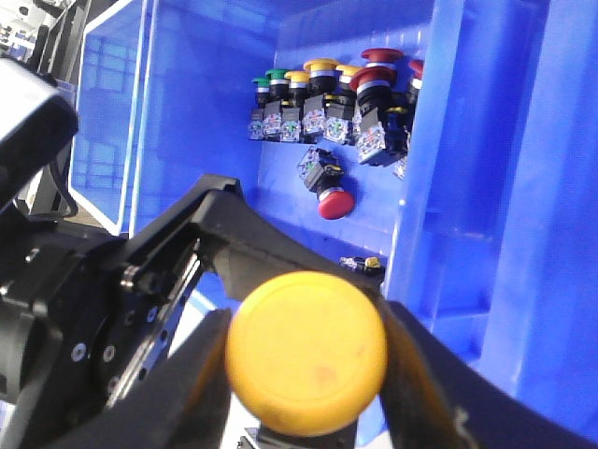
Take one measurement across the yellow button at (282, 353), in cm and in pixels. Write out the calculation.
Real size ≈ 3.5 cm
Edges: (226, 353), (386, 353)
Size in the image = 386 - 226 = 160 px
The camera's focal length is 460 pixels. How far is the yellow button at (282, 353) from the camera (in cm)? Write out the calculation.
Depth = focal length * real size / size in the image = 460 * 3.5 / 160 = 10.1 cm
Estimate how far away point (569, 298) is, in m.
0.168
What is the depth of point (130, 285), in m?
0.157
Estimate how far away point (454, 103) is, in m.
0.203
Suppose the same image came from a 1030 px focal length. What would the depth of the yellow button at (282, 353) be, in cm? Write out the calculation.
Depth = focal length * real size / size in the image = 1030 * 3.5 / 160 = 22.5 cm
